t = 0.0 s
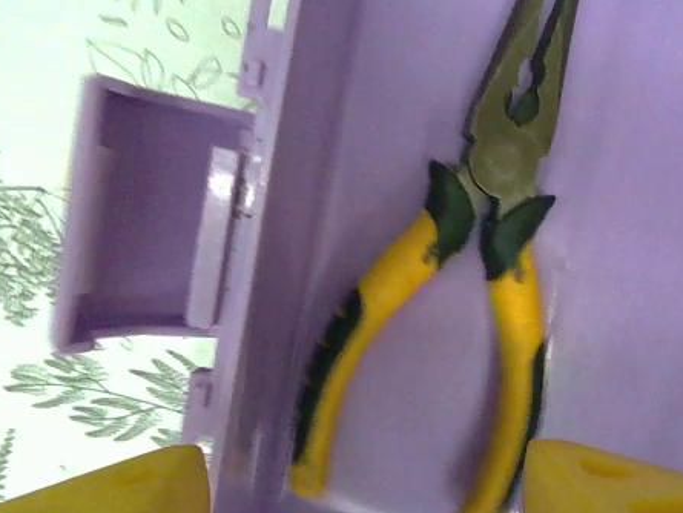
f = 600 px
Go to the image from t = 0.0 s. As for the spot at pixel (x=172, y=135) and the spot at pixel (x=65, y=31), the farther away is the spot at pixel (x=65, y=31).
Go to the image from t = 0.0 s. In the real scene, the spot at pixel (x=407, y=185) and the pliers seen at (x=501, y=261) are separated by 1.3 inches, point to point.
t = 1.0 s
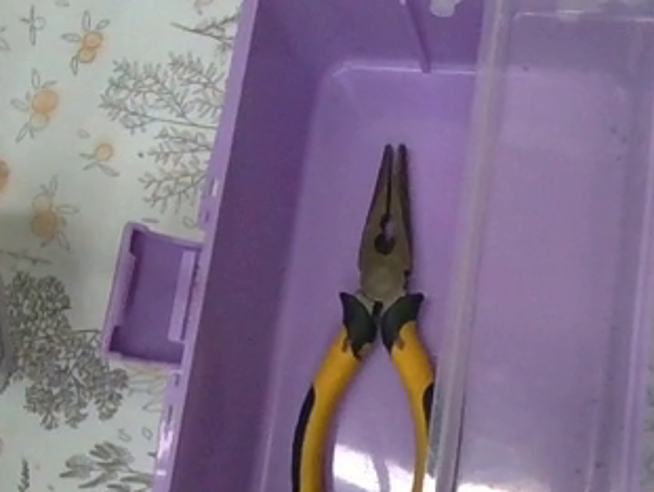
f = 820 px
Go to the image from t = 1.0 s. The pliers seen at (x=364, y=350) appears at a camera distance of 13.0 inches.
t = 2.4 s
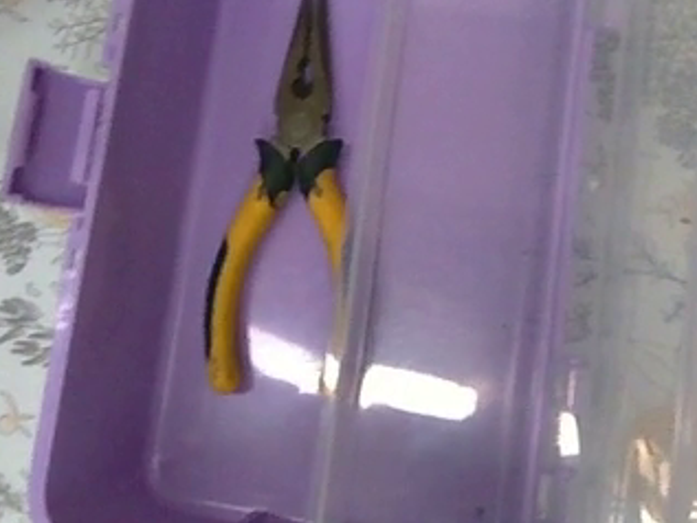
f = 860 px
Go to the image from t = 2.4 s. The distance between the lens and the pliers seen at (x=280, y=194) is 12.9 inches.
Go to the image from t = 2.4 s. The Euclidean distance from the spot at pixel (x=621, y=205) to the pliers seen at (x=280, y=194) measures 5.0 inches.
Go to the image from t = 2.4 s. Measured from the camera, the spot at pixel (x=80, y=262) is 10.8 inches away.
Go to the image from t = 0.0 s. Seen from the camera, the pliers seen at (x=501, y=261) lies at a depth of 6.2 inches.
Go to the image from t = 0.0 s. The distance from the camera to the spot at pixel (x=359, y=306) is 6.6 inches.
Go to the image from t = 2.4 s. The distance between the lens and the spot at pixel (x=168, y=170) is 12.7 inches.
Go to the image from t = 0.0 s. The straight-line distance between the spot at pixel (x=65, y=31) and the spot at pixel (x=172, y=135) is 3.6 inches.
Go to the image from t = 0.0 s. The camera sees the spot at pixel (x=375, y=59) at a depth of 6.4 inches.
